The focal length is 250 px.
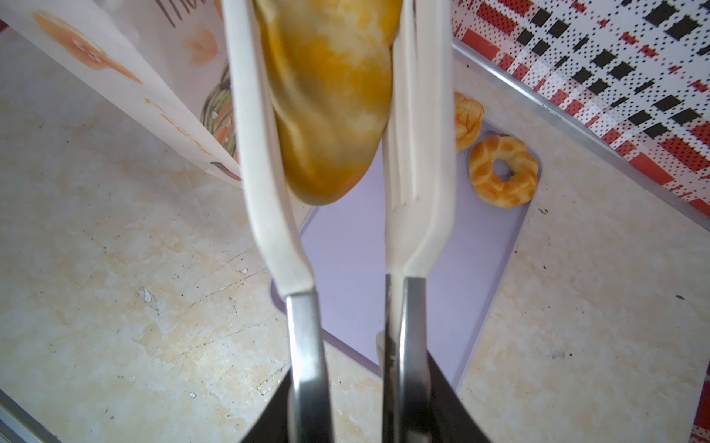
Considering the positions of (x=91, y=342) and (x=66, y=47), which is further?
(x=91, y=342)

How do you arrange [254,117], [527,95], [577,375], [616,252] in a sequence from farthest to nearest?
[527,95], [616,252], [577,375], [254,117]

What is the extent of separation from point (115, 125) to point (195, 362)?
1.065 ft

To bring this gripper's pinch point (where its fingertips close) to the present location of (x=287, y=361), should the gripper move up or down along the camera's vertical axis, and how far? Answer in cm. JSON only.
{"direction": "down", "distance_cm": 11.9}

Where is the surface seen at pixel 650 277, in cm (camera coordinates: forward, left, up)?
(37.4, -43.8, -8.7)

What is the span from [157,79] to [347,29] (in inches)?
4.69

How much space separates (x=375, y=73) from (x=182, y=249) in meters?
0.351

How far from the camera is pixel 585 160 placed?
1.334ft

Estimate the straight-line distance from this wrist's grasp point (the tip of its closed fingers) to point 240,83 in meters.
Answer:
0.091

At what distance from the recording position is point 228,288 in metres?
0.320

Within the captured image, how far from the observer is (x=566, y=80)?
16.59 inches

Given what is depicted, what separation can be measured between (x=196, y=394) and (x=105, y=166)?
1.002 ft

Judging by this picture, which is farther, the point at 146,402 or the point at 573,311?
the point at 573,311

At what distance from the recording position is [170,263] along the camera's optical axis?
12.61 inches

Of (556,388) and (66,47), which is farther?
(556,388)

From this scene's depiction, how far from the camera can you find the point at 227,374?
30.0 cm

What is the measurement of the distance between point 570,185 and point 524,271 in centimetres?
15.8

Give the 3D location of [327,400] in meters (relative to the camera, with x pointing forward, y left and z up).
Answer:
(0.057, 0.008, -0.040)

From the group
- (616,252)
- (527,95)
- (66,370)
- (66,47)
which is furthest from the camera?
(527,95)

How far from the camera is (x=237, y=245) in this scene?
0.332 m

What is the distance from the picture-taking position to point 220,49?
0.478ft

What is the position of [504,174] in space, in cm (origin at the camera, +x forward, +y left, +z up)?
(38.2, -22.1, 6.0)

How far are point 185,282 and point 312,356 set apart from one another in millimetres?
339

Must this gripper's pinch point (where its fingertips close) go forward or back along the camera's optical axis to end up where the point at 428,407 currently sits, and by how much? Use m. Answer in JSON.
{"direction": "back", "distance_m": 0.033}

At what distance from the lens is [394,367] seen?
0.064 meters

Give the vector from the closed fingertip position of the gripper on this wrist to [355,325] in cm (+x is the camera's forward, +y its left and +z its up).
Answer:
(22.7, 0.5, -8.2)

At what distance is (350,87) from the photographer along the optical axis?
7.9 centimetres
